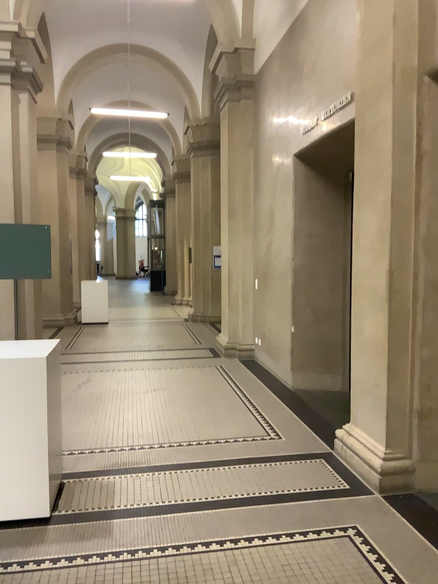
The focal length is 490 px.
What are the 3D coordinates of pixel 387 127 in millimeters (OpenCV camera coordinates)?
(1139, -1059, 3266)

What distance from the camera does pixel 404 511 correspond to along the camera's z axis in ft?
9.93

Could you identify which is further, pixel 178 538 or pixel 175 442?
pixel 175 442

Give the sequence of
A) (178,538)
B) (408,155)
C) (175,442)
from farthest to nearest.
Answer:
(175,442) → (408,155) → (178,538)

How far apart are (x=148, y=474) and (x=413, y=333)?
2107mm

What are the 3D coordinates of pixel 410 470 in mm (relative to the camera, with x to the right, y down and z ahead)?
(1300, 1244, 3285)

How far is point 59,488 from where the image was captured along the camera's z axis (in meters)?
3.32

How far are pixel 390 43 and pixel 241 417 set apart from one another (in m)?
3.35

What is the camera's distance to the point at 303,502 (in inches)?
122

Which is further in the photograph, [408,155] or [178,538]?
[408,155]

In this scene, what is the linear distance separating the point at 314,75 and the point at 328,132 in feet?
1.99

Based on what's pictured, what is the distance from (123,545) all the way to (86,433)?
68.5 inches

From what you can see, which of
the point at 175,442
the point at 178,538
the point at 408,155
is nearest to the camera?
the point at 178,538

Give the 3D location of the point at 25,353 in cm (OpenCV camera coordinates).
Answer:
(-117, 41, 294)

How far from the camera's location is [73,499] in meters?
3.15

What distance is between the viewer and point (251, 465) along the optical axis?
3.67 m

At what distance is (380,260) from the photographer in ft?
11.1

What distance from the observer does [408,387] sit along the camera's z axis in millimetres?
3312

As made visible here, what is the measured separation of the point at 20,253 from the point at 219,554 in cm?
244

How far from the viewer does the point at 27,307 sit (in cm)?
366

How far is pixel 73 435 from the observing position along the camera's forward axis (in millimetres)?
4230

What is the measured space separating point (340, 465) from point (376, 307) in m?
1.22
